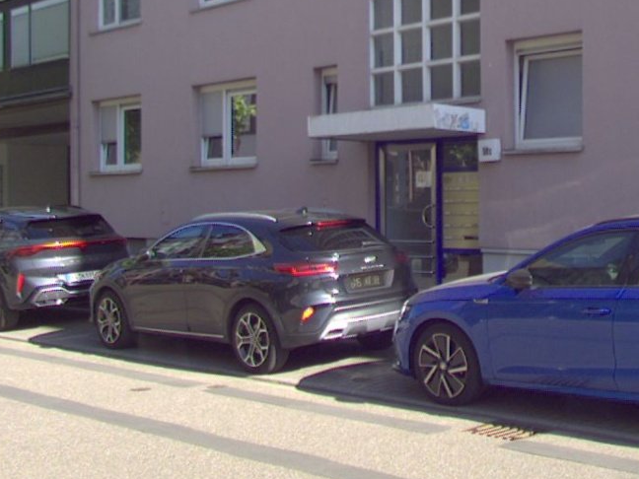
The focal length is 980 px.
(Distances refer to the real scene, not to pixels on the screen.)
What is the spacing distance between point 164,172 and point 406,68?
19.6 ft

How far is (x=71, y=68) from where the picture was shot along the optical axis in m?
24.9

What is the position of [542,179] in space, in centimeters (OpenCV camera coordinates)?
(282, -72, 1212)

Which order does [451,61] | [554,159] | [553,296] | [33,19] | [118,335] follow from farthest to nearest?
[33,19] → [451,61] → [554,159] → [118,335] → [553,296]

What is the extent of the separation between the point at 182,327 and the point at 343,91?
5594 mm

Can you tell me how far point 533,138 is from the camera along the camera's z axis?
41.2 ft

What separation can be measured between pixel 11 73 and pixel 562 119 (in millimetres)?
18618

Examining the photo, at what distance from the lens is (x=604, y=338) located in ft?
21.7

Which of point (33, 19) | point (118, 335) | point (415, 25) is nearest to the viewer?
point (118, 335)

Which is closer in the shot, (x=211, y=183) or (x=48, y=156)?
(x=211, y=183)

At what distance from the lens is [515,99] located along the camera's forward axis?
1259cm

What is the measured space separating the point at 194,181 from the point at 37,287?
4.87 metres

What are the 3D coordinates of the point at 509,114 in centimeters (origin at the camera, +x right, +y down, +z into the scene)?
(247, -158, 1255)

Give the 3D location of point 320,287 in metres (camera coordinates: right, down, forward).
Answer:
(0.03, 0.42, 9.01)

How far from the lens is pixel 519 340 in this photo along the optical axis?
713 cm

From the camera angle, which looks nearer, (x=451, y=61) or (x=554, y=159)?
(x=554, y=159)

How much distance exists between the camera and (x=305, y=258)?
9146 mm

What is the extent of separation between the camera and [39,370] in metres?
10.4

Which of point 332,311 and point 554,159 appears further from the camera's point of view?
point 554,159

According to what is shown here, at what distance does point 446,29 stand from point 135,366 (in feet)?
20.4

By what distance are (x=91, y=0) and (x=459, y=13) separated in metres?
8.08

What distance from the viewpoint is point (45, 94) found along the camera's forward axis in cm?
2552

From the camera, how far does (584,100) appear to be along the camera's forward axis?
38.1 ft
